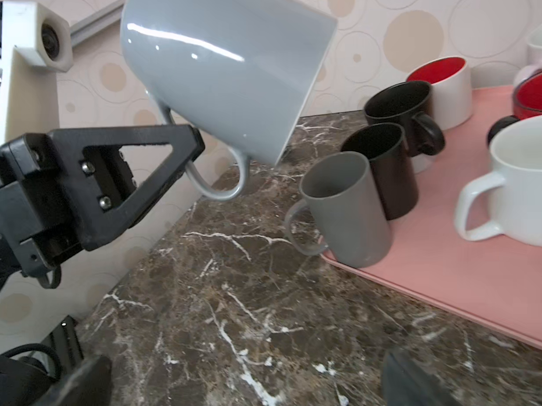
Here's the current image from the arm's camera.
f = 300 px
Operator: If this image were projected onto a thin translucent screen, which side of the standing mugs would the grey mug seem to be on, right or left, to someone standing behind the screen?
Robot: right
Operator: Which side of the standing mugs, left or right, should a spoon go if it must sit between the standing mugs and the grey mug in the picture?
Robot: left
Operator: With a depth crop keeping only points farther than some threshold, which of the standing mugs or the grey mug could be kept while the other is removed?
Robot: the standing mugs
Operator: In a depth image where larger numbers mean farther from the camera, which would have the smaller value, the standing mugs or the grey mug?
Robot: the grey mug
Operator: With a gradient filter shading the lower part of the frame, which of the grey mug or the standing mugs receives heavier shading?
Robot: the standing mugs
